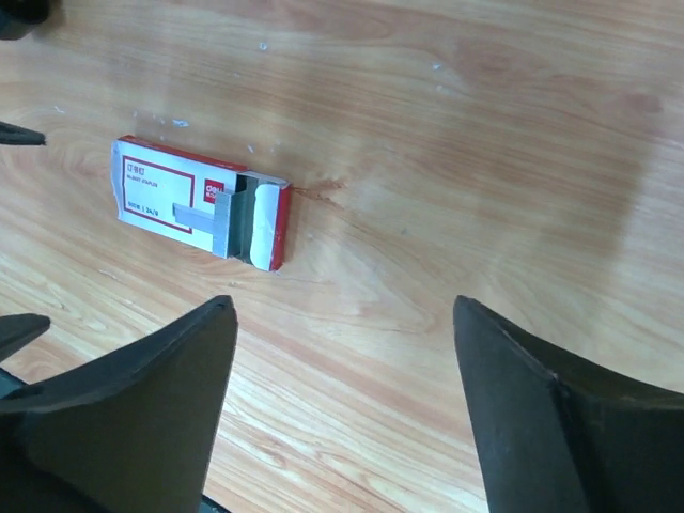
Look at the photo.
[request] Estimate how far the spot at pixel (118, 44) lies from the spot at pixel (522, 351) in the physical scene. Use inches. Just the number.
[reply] 8.4
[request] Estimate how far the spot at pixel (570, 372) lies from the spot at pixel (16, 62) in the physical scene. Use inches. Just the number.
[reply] 11.3
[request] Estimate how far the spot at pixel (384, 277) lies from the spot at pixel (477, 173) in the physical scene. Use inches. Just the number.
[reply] 2.1
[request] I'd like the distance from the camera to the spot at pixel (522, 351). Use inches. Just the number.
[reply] 3.7
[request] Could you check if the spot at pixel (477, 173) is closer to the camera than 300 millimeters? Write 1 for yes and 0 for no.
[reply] 1
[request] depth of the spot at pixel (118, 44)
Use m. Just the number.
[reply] 0.206
